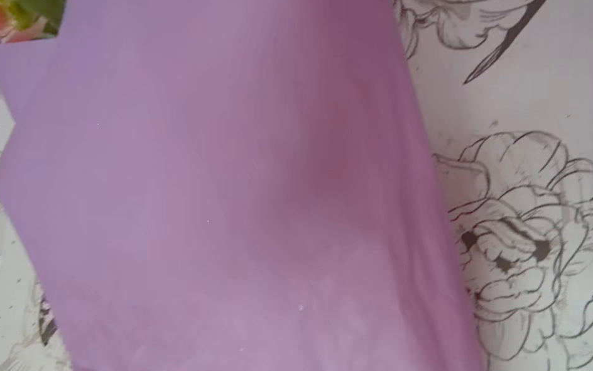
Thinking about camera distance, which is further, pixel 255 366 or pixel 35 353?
pixel 35 353

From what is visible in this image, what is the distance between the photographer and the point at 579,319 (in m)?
0.163

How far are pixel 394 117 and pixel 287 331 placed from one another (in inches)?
3.60

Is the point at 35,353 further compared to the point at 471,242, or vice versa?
the point at 35,353

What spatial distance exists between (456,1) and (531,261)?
0.373ft

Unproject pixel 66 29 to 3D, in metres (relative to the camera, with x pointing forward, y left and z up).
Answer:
(0.245, 0.122, 0.076)

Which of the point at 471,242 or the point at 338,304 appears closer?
the point at 338,304

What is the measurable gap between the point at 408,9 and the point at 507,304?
0.135m

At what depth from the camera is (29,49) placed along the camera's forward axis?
26.4 centimetres

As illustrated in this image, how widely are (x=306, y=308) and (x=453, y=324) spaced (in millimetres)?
57

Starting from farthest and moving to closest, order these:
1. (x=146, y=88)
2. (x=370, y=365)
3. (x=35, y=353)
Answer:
(x=35, y=353) → (x=146, y=88) → (x=370, y=365)

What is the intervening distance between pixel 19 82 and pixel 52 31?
38 millimetres

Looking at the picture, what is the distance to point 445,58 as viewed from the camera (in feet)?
0.655

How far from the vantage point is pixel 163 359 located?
205mm

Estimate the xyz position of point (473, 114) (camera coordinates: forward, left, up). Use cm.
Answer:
(19.1, -7.9, 2.9)

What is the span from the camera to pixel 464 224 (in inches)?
7.34

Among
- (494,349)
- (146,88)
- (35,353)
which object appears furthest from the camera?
(35,353)

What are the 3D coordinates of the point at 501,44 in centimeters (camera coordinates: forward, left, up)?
(19.1, -9.0, 5.6)

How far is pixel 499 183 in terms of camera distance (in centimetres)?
18.3

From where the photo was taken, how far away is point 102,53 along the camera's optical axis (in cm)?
22.9

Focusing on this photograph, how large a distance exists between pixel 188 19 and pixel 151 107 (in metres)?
0.042

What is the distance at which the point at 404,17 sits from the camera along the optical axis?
0.210 metres

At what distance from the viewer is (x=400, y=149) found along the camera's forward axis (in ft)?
0.533
